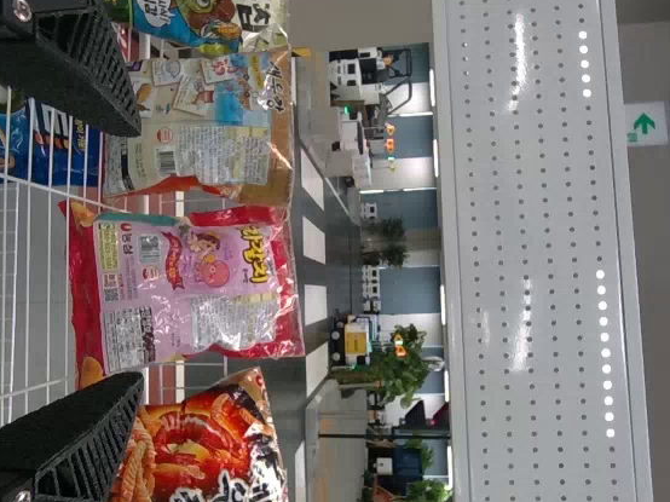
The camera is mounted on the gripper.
### What depth does the camera see the pink bag @ (x=192, y=287) at, in centimeters? Return JSON.
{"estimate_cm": 45.0}

### Check whether the distance from the camera to the spot at (x=206, y=327) is below 110 cm. Return JSON.
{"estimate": true}

### Given the spot at (x=196, y=154) and the spot at (x=104, y=436), return the one closer to the camera. Return JSON.
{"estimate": "spot at (x=104, y=436)"}

